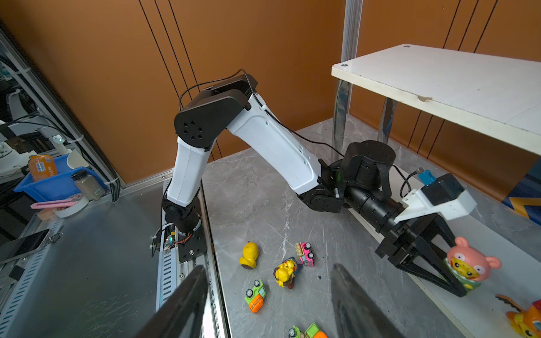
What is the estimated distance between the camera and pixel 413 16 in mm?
574

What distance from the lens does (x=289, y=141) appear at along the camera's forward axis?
1.065 feet

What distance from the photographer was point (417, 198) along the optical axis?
28.3 centimetres

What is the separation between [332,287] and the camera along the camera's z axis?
95 mm

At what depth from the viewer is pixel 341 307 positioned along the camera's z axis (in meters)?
0.084

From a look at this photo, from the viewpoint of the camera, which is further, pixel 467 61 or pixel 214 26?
pixel 214 26

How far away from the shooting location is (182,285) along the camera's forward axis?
0.079m

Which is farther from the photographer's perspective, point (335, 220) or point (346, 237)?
point (335, 220)

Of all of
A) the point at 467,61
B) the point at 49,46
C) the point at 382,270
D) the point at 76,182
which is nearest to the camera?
the point at 467,61

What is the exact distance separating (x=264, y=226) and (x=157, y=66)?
1.845 ft

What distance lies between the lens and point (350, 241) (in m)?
0.493

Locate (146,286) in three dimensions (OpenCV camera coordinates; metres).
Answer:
(-0.295, 0.261, 0.478)

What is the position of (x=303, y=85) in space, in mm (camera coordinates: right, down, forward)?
(140, -331, 828)

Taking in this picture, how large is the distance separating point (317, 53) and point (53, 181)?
1.050 metres

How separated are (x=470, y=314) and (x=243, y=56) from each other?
0.793 metres

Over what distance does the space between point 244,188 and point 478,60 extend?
0.591 metres

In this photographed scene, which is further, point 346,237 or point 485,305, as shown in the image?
point 346,237

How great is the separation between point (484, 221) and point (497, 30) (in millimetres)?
411

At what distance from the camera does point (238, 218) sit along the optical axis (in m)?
0.585

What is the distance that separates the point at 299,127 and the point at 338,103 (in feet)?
1.740

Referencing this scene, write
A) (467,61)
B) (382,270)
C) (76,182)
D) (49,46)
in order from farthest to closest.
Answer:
(76,182), (49,46), (382,270), (467,61)

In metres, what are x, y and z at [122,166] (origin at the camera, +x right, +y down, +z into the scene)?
(-0.548, -0.009, 0.727)

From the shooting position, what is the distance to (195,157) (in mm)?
342
